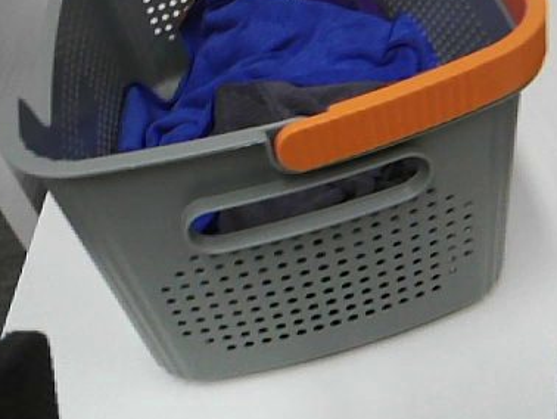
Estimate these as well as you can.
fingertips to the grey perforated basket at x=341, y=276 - 274 mm
